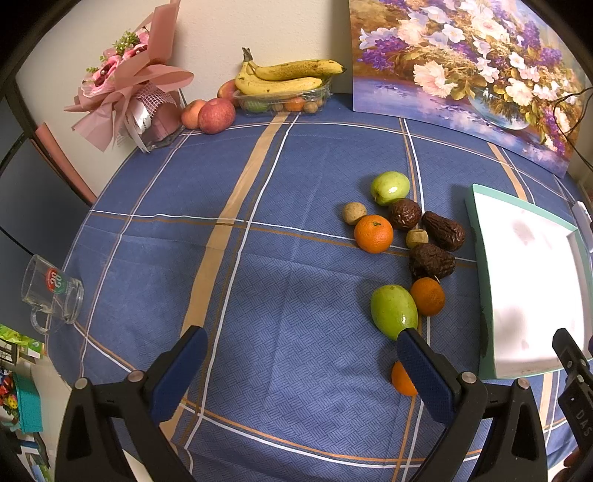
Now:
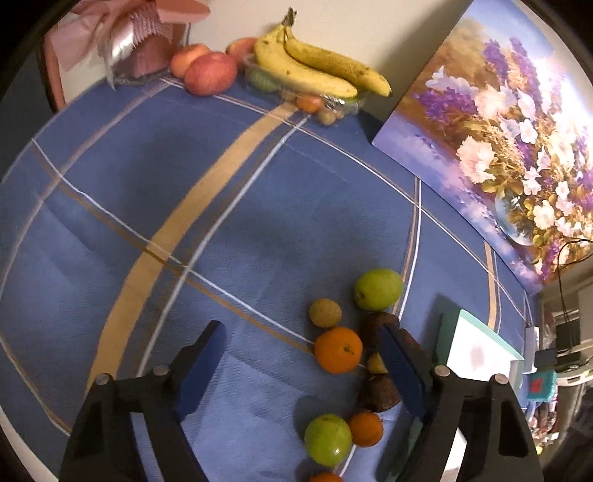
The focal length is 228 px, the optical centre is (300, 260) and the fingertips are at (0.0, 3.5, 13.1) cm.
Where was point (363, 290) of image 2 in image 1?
[376, 190]
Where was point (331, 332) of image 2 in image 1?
[360, 220]
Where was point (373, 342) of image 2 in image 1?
[401, 222]
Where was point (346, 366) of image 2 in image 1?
[382, 237]
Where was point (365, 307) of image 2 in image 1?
[384, 202]
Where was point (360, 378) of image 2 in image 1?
[407, 258]
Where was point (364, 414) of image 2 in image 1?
[420, 282]
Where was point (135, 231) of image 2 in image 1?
[205, 217]
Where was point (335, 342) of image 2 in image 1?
[364, 223]
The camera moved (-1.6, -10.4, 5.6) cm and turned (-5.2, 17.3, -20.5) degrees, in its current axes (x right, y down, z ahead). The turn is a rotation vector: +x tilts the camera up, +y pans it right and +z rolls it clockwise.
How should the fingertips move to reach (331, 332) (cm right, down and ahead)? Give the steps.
Match in image 1: (360, 220)
Lens distortion: small
Without the rotation = (360, 220) rotated by (5.2, -17.3, 20.5) degrees = (305, 212)
Disparity in y = 212 − 332 = -120 px
Pixels from centre = 212 − 260 = -48 px
Depth = (focal length × move down − pixels from centre × move ahead) / disparity = (228 × (-10.4) − (-48) × 5.6) / (-120) = (-2371.2 − (-268.8)) / (-120) = -2102.4 / (-120) = 17.5 cm
Right of the camera ≈ 2.6 cm
Down from the camera ≈ 5.7 cm
From the fingertips = (right, down, depth) − fingertips = (2.6, 5.7, 17.5) − (0.0, 3.5, 13.1) = (2.6, 2.2, 4.4) cm
Between the fingers? no
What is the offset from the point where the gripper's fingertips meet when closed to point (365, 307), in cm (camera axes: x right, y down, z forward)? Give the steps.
Match in image 1: (384, 202)
Lens distortion: small
Without the rotation = (384, 202) rotated by (5.2, -17.3, 20.5) degrees = (331, 205)
Disparity in y = 205 − 307 = -102 px
Pixels from centre = 205 − 260 = -55 px
Depth = (focal length × move down − pixels from centre × move ahead) / disparity = (228 × (-10.4) − (-55) × 5.6) / (-102) = (-2371.2 − (-308)) / (-102) = -2063.2 / (-102) = 20.2 cm
Right of the camera ≈ 6.0 cm
Down from the camera ≈ 4.4 cm
From the fingertips = (right, down, depth) − fingertips = (6.0, 4.4, 20.2) − (0.0, 3.5, 13.1) = (6.0, 0.9, 7.1) cm
Between the fingers? no
